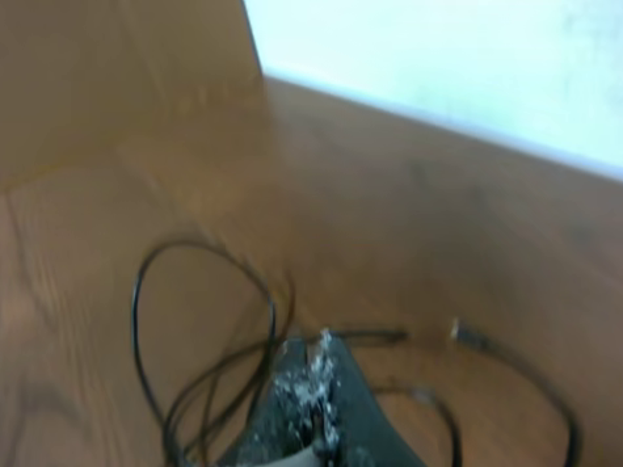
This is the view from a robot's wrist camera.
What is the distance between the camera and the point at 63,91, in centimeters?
Approx. 71.2 cm
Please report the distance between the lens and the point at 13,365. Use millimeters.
Approx. 405 mm
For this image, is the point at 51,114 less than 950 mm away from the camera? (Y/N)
Y
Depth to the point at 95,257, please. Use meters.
Approx. 0.514 m
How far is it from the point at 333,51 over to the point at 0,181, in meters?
Approx. 0.606 m
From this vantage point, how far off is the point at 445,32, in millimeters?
Approx. 511 mm
